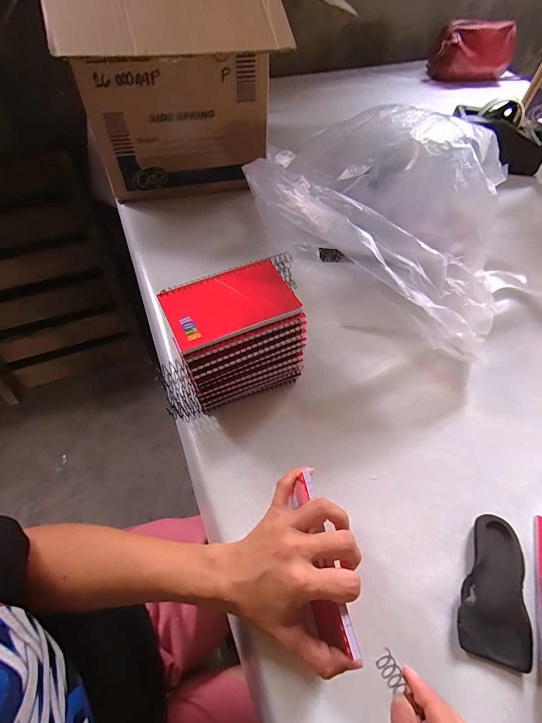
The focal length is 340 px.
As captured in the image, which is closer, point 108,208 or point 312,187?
point 312,187

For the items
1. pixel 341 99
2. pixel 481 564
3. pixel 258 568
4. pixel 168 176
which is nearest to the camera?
pixel 258 568

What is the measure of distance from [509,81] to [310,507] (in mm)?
1338

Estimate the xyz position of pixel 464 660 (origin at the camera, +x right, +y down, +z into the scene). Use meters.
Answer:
(0.168, 0.260, 0.299)

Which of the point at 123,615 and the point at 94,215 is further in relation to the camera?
the point at 94,215

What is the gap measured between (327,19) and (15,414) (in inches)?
61.59

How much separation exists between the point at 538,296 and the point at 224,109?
0.572 metres

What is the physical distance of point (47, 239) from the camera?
1.068m

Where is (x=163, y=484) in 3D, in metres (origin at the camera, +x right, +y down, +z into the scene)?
(-0.364, 0.417, 1.170)

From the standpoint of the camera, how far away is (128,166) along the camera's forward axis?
57.7 cm

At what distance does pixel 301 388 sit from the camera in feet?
1.446

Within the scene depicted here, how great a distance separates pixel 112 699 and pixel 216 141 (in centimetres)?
77.2

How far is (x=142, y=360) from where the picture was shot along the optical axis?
1.302 m

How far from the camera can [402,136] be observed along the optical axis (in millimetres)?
426

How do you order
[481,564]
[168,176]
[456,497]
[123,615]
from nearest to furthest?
[481,564]
[456,497]
[123,615]
[168,176]

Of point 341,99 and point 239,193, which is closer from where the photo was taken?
point 239,193

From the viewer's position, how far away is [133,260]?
554 millimetres

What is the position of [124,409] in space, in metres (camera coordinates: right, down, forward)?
(-0.539, 0.175, 1.262)

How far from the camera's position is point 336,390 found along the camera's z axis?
447 millimetres

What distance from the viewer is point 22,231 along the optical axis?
103.0cm

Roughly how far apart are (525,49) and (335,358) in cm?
160.6

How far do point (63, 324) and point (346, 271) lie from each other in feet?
3.600

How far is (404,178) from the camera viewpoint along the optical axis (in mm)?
444
